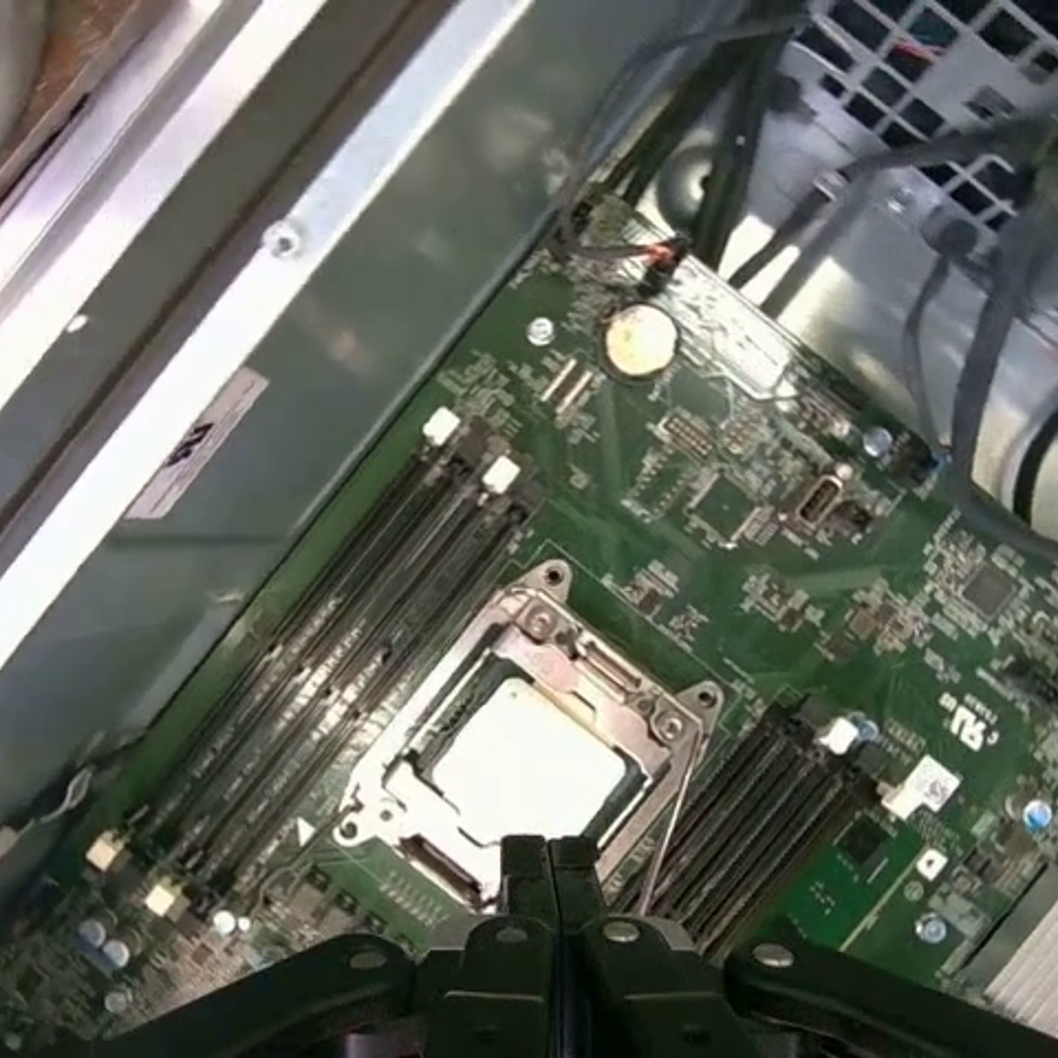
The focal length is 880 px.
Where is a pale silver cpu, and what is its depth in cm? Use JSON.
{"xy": [523, 761], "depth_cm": 24.2}
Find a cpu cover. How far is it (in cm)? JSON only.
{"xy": [631, 702], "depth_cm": 24.8}
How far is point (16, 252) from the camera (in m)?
0.276
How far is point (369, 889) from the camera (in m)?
0.251
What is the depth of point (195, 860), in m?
0.246
